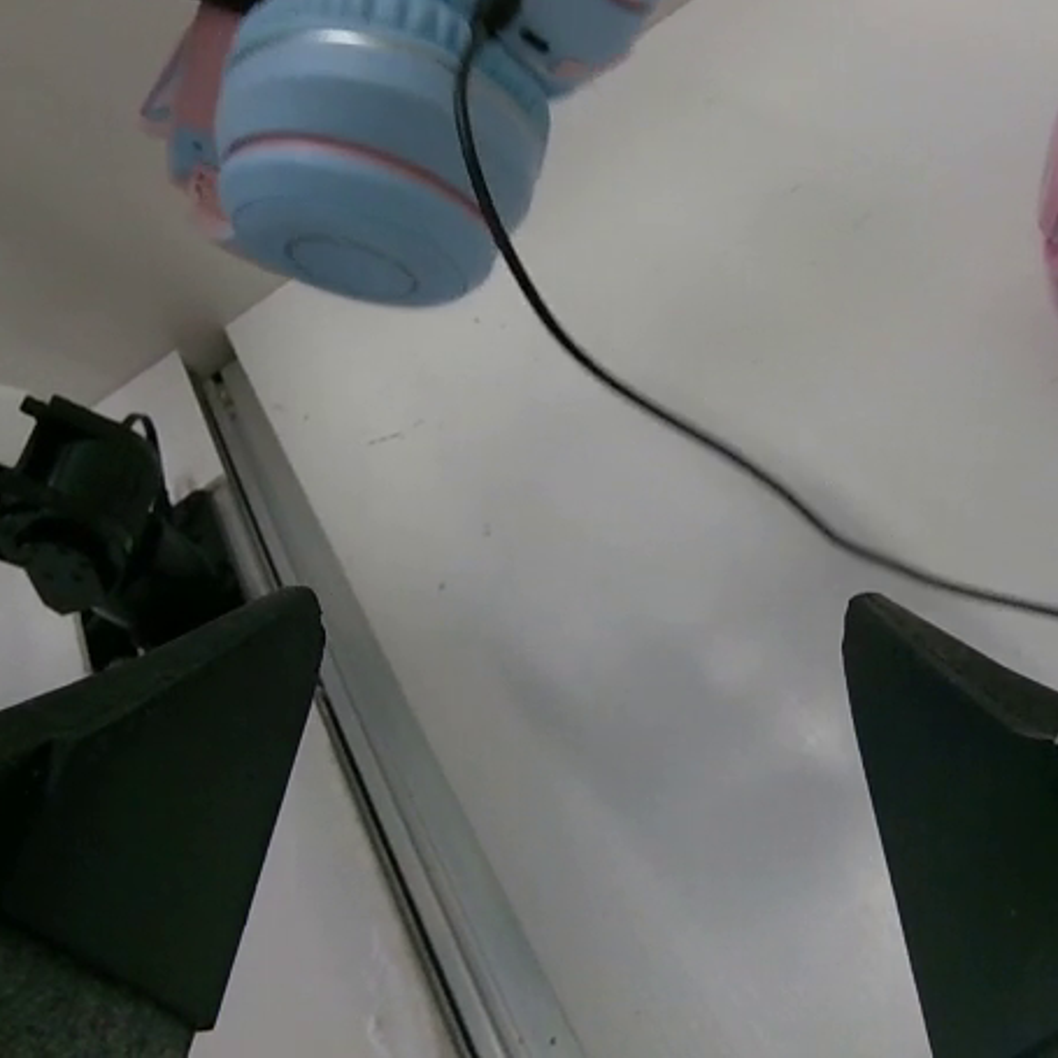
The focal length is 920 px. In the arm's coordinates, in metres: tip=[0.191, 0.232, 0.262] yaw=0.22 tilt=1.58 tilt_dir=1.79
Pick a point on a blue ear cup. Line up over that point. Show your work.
Blue ear cup: pixel (347, 196)
Where the gripper would land: (845, 969)
Offset right in the picture ~ -0.049 m
Offset up in the picture ~ 0.107 m
Picture right, in the arm's axes = (cos(yaw), sin(yaw)) = (cos(0.22), sin(0.22)) = (0.976, 0.218)
Picture up, in the arm's axes = (-sin(yaw), cos(yaw)) = (-0.218, 0.976)
Move = offset right * picture right + offset up * picture up = -0.049 * (0.976, 0.218) + 0.107 * (-0.218, 0.976) = (-0.071, 0.094) m
Goal = tip + move = (0.191, 0.232) + (-0.071, 0.094) = (0.120, 0.326) m
Length of the move = sqrt((-0.071)**2 + 0.094**2) = 0.118 m
Lined up already (within 0.02 m)? 0.118 >= 0.02, so no
